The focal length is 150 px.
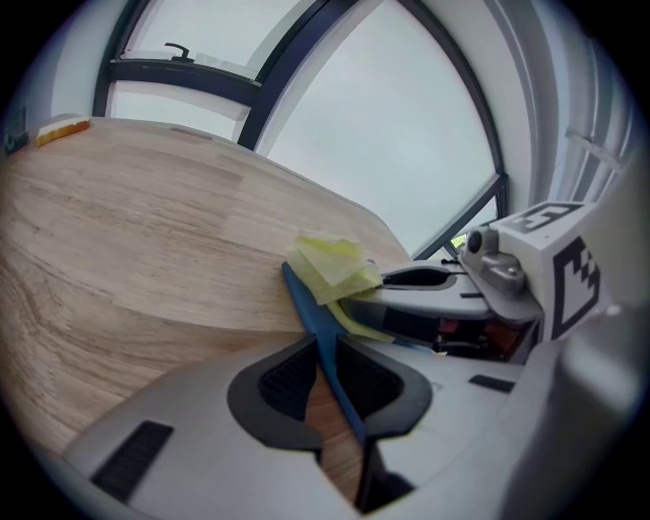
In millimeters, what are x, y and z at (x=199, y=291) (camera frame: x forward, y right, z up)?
(86, -84, -22)

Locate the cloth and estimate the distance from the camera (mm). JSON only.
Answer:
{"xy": [333, 268], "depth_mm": 106}

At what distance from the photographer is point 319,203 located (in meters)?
0.32

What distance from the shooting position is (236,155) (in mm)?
258

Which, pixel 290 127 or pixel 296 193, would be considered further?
pixel 290 127

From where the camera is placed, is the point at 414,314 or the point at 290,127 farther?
the point at 290,127

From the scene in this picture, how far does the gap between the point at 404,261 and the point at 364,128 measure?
2.264 ft

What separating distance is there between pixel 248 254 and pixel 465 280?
176mm

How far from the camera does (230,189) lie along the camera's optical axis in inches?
6.91

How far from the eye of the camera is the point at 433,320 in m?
0.07

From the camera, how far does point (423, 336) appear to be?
0.263 ft

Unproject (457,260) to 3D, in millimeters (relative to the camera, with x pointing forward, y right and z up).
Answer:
(117, 125, -1)

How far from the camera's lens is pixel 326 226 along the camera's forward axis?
255 mm

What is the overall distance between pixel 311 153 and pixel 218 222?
732 millimetres

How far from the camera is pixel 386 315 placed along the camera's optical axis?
0.307 ft

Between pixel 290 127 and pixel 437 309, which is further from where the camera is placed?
pixel 290 127

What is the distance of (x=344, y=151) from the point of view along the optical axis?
0.69 m

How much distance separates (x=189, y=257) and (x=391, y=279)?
16.7cm
